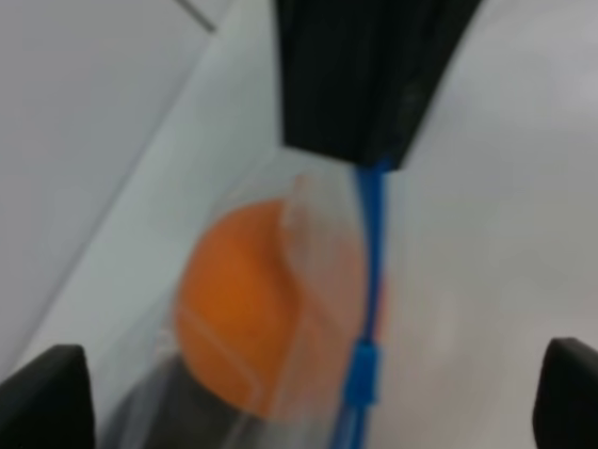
> Depth-wise, the spot at pixel column 400, row 273 or the orange fruit at column 243, row 311: which comes first? Answer in a sentence.
Pretty sure it's the orange fruit at column 243, row 311.
> Does the camera see the spot at pixel column 186, row 318 at a greater distance than the spot at pixel column 47, row 279? (Y/N)
N
> Distance of the spot at pixel column 186, row 318 relative to the orange fruit at column 243, row 311? Answer in a sentence.
The distance is about 1.0 in.
> Let me know the depth of the spot at pixel column 60, row 18. Answer in a sentence.
It's roughly 17.7 in from the lens.
> Give me the depth of the spot at pixel column 78, row 410. Tell me briefly.
Depth: 4.6 in.
> Give the depth of the spot at pixel column 6, row 338 relative to the camera. Answer in a sentence.
I'd say 17.9 in.
> What's the range from the camera to the spot at pixel column 150, row 316? Tell me briefly.
Depth: 15.9 in.
